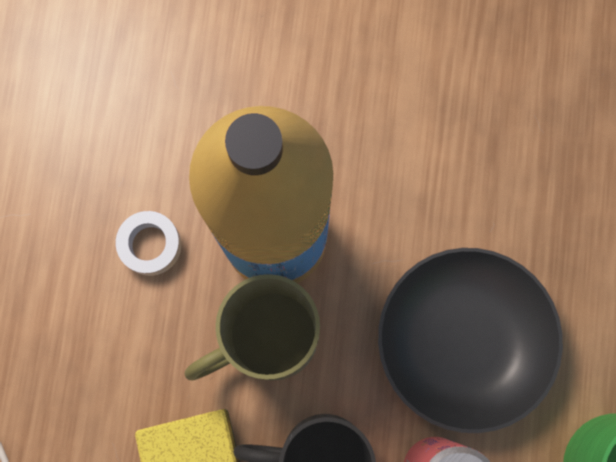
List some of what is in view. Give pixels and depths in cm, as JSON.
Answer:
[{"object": "bowl", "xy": [470, 340], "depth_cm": 76.2}, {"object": "mug", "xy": [262, 330], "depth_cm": 76.3}]

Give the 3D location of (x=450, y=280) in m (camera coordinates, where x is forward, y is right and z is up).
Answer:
(0.765, 0.120, -0.042)

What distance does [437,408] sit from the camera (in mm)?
739

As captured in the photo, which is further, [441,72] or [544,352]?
[441,72]

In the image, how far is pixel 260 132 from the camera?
0.47 metres

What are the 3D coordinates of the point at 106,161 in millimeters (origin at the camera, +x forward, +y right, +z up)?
(793, -176, 61)

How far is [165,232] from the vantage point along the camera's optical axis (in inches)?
30.02

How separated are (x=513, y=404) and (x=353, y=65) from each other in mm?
323

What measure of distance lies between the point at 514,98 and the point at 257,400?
0.35 m

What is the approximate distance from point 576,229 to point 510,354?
0.12 metres

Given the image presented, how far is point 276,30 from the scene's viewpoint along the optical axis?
32.02 inches

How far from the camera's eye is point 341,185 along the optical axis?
78.9 cm

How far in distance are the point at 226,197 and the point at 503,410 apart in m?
0.34

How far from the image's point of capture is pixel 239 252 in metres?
0.59

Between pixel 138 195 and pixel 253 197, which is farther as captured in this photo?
pixel 138 195

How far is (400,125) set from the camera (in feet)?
2.62

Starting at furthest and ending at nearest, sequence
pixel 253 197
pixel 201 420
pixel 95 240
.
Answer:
pixel 95 240 > pixel 201 420 > pixel 253 197

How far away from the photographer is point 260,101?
2.631 ft
